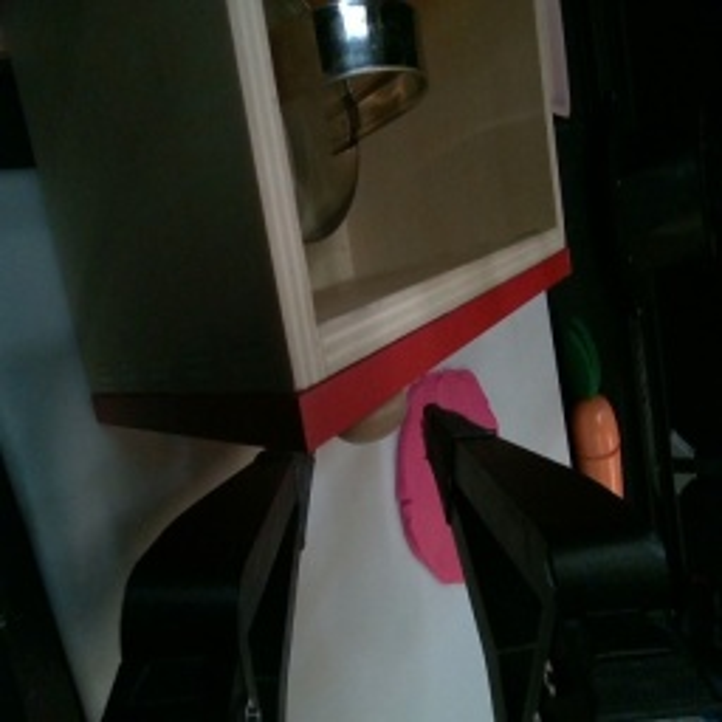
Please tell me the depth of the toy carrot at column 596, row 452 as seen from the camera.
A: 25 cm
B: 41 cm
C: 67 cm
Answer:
B
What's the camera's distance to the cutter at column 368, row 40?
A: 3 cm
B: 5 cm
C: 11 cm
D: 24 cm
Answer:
C
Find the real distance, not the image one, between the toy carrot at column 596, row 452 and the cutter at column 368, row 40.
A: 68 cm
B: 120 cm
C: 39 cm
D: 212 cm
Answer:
C
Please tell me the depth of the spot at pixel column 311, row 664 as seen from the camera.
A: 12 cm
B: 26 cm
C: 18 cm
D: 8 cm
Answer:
C
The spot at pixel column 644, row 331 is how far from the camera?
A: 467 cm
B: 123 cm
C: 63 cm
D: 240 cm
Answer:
C
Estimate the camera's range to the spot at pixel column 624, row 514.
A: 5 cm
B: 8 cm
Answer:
B
